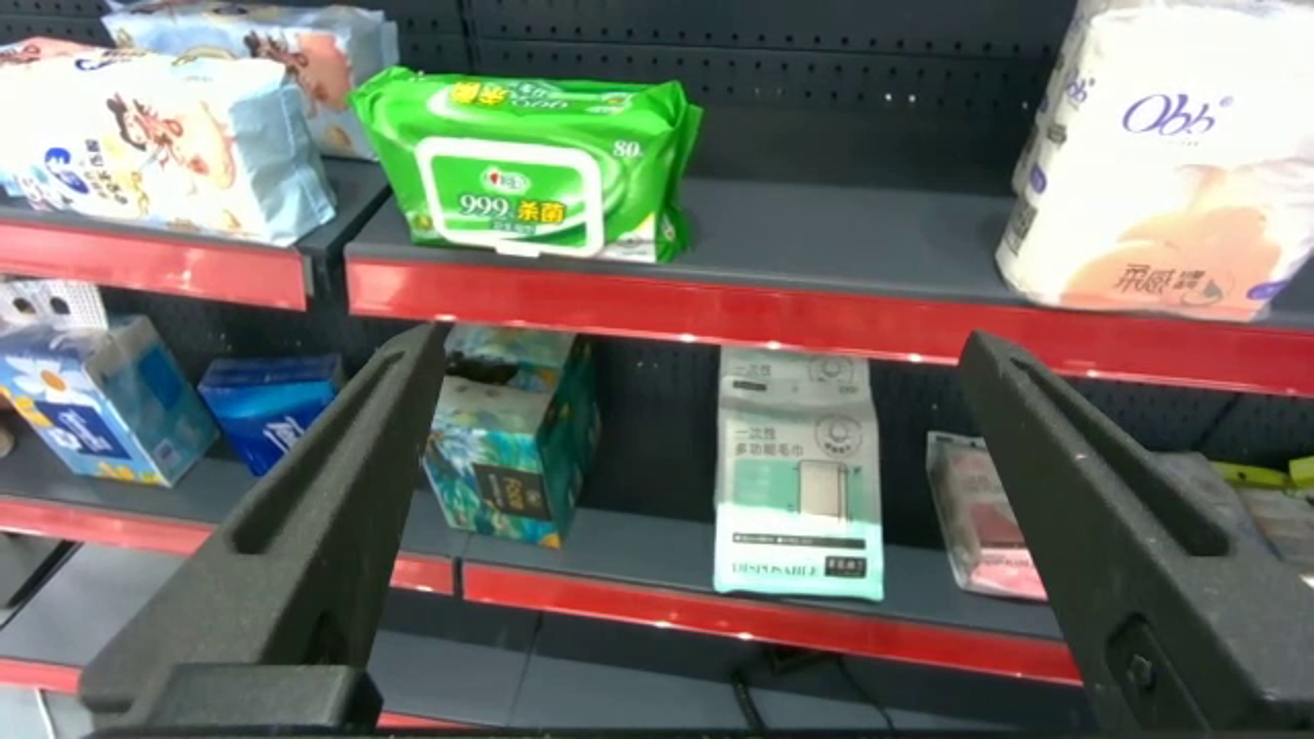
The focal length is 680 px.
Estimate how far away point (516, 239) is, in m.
0.430
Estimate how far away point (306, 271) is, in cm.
45.4
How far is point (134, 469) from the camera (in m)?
0.748
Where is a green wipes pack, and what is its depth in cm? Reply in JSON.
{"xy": [530, 163], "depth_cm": 39.3}
